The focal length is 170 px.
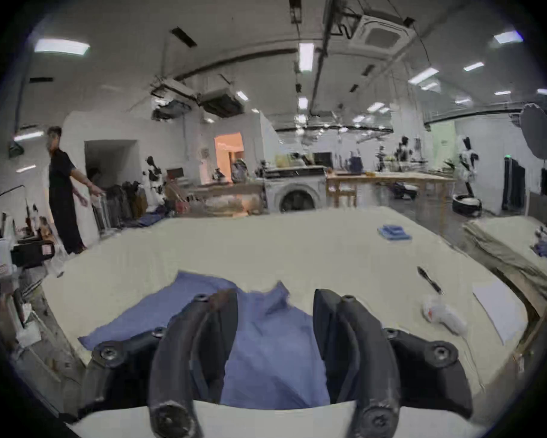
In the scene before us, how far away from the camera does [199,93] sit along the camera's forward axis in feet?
16.063

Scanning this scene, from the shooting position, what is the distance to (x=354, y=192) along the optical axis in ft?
8.233

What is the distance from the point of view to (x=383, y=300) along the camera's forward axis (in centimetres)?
34.1

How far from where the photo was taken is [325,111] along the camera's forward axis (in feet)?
23.368

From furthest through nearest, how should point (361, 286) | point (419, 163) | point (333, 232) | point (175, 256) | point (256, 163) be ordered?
1. point (256, 163)
2. point (419, 163)
3. point (333, 232)
4. point (175, 256)
5. point (361, 286)

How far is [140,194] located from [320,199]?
199.00 inches

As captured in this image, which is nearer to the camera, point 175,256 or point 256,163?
point 175,256

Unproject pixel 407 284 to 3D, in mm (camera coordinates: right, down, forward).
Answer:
(376, 187, 361)

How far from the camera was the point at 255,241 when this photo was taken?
780 mm

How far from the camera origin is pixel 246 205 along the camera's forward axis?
2.173 metres

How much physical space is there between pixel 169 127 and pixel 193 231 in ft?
20.824

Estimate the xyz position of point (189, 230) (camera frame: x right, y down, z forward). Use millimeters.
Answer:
(-521, 73, 982)

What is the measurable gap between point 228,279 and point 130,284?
15.42 inches

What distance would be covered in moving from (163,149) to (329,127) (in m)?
7.364

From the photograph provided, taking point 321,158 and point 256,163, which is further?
point 321,158

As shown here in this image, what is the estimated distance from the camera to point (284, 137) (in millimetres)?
7850

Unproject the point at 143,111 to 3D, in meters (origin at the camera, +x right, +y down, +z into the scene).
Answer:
(-4.836, -3.960, 4.259)

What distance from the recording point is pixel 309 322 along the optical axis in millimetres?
316

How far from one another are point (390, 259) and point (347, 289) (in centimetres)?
22.7

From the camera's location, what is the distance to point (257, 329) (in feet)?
1.036

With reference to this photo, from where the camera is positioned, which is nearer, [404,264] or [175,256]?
[404,264]

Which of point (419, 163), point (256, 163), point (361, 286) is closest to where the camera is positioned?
point (361, 286)

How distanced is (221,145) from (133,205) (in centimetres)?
410.7
